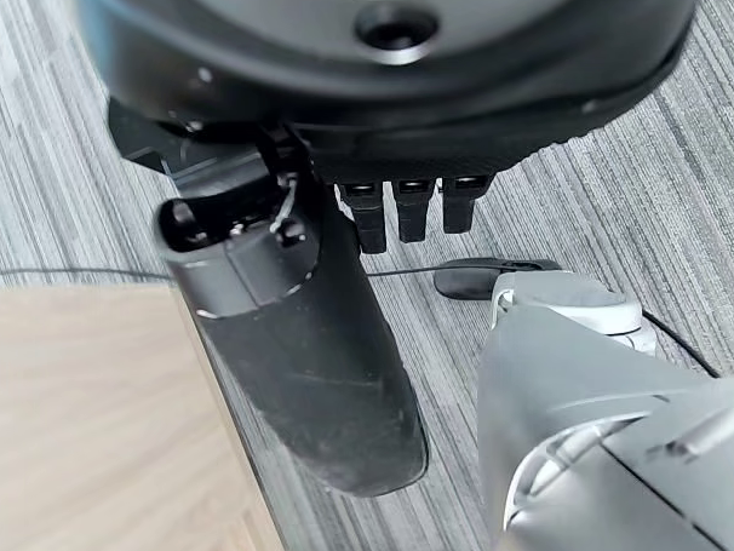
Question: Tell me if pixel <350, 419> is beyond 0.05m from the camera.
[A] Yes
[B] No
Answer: A

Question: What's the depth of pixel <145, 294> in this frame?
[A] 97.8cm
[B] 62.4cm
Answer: B

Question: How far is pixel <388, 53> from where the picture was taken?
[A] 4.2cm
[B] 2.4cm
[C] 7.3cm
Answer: A

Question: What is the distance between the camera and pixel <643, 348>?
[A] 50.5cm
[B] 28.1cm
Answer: B

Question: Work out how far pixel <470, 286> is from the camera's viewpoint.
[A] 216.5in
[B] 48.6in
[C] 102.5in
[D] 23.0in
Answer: D

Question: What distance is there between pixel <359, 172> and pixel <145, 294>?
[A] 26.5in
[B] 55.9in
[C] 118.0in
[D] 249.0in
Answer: A

